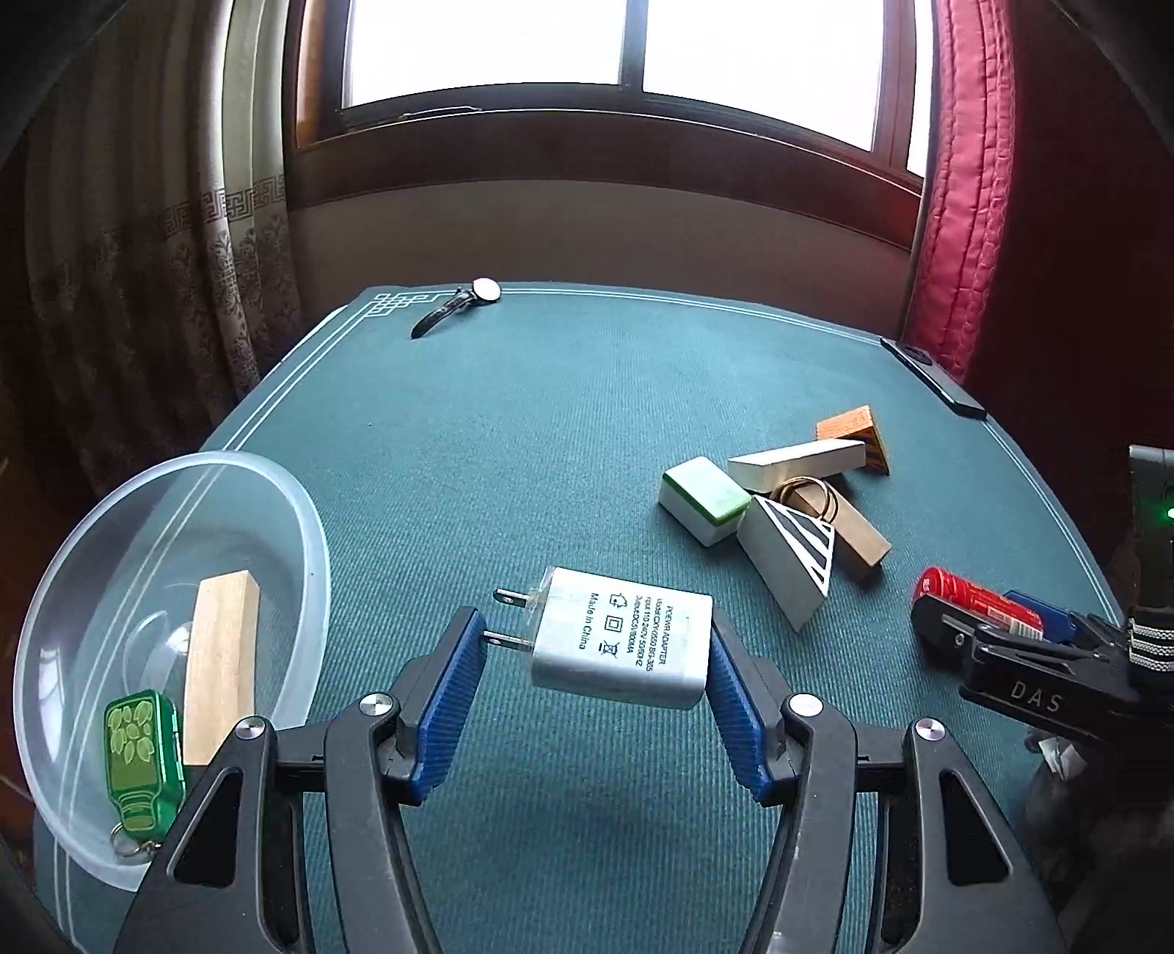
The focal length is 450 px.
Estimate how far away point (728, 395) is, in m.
0.313
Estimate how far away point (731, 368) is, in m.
0.347
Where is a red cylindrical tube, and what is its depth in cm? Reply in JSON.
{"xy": [935, 581], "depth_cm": 16.6}
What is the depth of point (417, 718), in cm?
7.1
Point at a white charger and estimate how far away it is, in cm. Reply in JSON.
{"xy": [605, 637], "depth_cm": 10.2}
